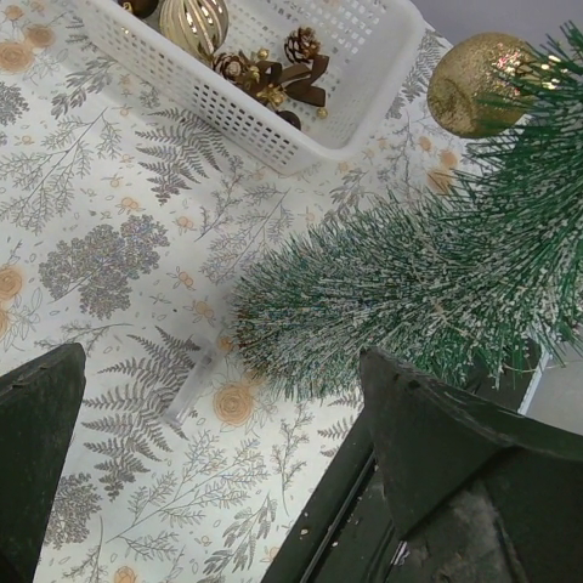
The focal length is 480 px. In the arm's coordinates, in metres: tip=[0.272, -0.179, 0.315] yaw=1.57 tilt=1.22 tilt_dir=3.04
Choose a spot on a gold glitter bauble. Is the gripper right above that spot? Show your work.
Gold glitter bauble: at (464, 78)
Going straight down, the gripper lands at: (130, 425)
Gap right in the picture ≈ 0.081 m
Gap up in the picture ≈ 0.101 m
Picture right, in the arm's axes = (cos(yaw), sin(yaw)) = (cos(1.57), sin(1.57)) = (0.001, 1.000)
Picture up, in the arm's axes = (-sin(yaw), cos(yaw)) = (-1.000, 0.001)
Move = gap right × picture right + gap up × picture up = 0.081 × (0.001, 1.000) + 0.101 × (-1.000, 0.001) = (-0.101, 0.081) m
Goal = tip + move = (0.272, -0.179) + (-0.101, 0.081) = (0.171, -0.098) m
Length of the move = √((-0.101)² + 0.081²) = 0.129 m
Lined up (within 0.02 m)? 0.129 ≥ 0.02, so no
